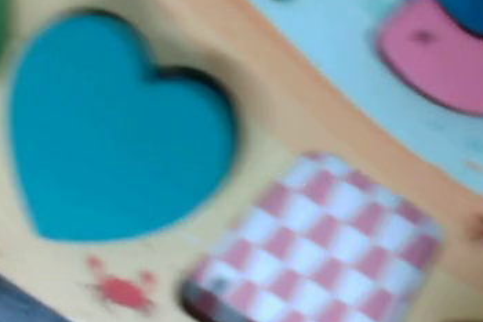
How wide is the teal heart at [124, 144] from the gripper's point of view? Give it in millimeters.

~27 millimeters

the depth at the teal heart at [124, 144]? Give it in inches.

~3.8 inches

